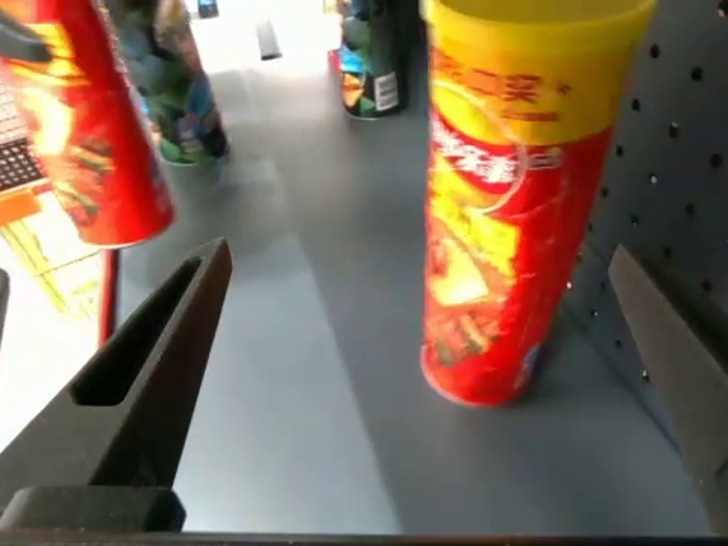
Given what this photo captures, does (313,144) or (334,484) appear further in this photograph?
(313,144)

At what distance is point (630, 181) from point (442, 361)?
0.139 m

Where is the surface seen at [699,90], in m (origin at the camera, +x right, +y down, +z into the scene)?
(0.143, -0.078, 0.204)

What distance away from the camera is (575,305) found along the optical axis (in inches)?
12.94

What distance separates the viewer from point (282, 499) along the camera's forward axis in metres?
0.265

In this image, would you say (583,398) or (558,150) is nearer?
(558,150)

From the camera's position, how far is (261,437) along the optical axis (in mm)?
289

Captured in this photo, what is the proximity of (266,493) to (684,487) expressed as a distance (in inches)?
8.75

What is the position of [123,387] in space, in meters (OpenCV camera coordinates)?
(-0.040, 0.019, 0.085)

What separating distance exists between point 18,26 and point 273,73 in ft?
1.280

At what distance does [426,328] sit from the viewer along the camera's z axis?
0.277 metres

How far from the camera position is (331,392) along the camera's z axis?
0.307 m

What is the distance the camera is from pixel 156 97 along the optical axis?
0.419 m

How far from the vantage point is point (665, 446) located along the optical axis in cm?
27.0

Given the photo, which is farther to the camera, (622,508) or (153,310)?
(622,508)

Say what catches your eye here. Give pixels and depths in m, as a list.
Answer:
- standing can [513,228]: 0.192 m

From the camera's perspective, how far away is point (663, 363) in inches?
3.82

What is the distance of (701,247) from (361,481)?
0.206 m
